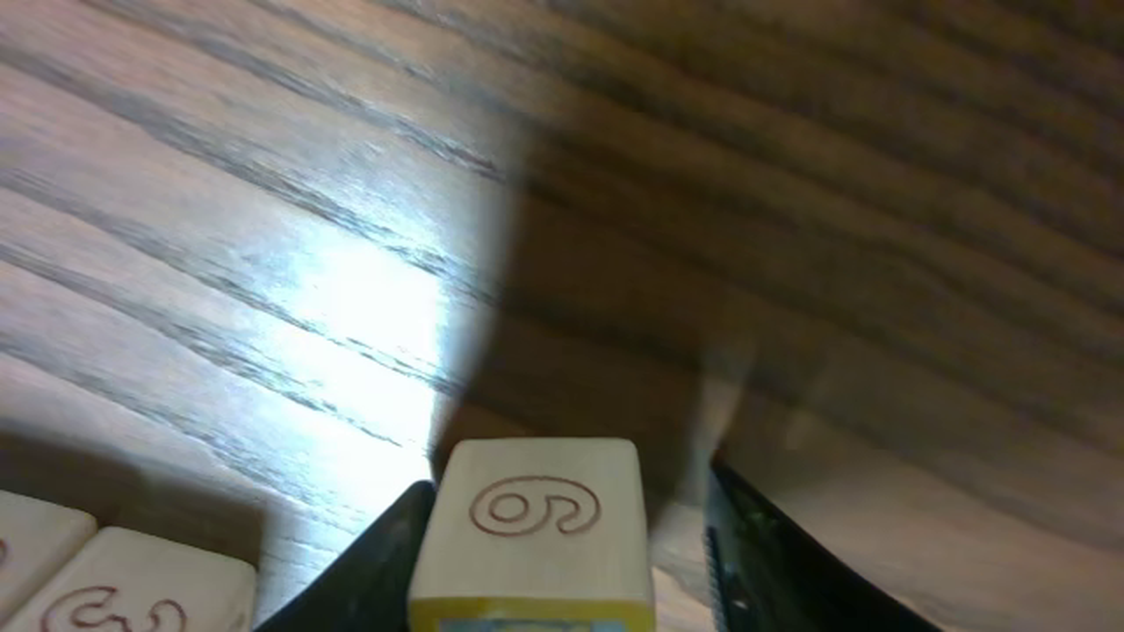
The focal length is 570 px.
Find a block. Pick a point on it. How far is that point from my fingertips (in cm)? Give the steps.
Where the fingertips would meet: at (555, 522), depth ≈ 9.5 cm
Block: at (533, 560), depth ≈ 7.1 cm
Forward = object depth - fingertip depth = 7.1 - 9.5 = -2.4 cm
Right of the fingertips ≈ -0.3 cm
Down from the fingertips ≈ -0.4 cm
Straight-line distance = sqrt(forward^2 + right^2 + down^2) = sqrt((-2.4)^2 + (-0.3)^2 + (-0.4)^2) = 2.5 cm
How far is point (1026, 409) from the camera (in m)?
0.087
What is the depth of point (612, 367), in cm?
8.7
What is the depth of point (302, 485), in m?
0.101
